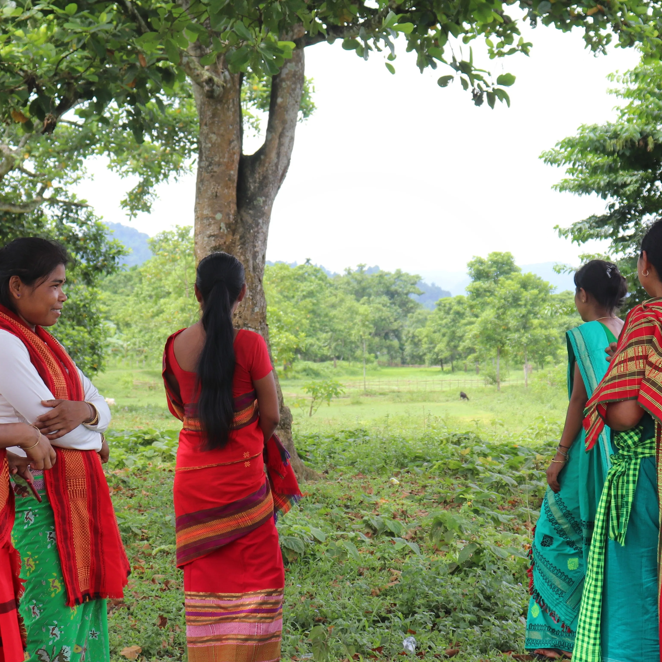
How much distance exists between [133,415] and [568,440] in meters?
19.0

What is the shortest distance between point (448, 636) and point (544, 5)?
4597mm

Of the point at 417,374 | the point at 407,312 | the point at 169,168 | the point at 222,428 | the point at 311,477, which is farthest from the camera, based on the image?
the point at 407,312

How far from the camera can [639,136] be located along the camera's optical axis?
14.6 m

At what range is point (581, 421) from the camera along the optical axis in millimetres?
3783

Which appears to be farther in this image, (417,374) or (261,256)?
(417,374)

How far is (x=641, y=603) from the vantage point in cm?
287

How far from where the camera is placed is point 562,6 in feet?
20.6

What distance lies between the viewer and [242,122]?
25.5ft

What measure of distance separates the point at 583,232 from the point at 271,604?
49.7 ft

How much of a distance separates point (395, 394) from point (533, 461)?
2646 cm

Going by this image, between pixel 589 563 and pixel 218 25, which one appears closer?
pixel 589 563

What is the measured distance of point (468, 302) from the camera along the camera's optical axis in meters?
46.8

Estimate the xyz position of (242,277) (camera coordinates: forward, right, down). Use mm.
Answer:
(3606, -421, -251)

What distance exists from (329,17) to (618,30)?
9.76 feet

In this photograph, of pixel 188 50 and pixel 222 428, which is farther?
pixel 188 50

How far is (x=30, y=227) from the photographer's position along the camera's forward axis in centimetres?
1358

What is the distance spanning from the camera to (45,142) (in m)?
12.0

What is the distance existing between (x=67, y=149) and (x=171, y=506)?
772 cm

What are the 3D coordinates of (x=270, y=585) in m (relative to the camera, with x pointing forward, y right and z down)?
(3.64, -0.29, 1.22)

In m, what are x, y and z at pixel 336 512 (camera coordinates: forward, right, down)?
(6.45, 0.04, 1.54)

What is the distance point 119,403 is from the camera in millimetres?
27067

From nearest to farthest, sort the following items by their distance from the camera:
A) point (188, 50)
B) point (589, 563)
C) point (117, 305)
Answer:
point (589, 563)
point (188, 50)
point (117, 305)
